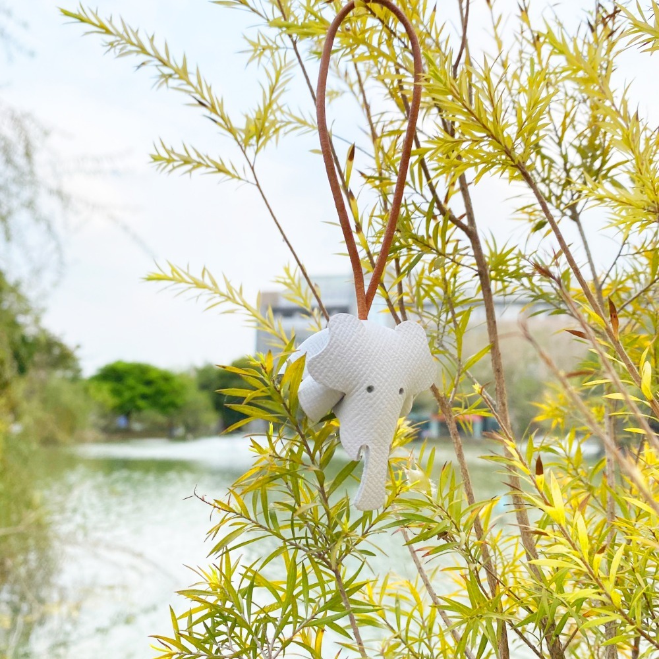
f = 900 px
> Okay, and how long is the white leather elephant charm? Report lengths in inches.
2.6 inches.
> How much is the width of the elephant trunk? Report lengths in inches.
0.3 inches.
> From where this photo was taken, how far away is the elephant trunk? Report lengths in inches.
12.2 inches.
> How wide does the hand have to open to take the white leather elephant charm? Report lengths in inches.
1.8 inches.
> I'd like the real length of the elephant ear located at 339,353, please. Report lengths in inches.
1.0 inches.
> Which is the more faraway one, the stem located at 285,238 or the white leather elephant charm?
The stem.
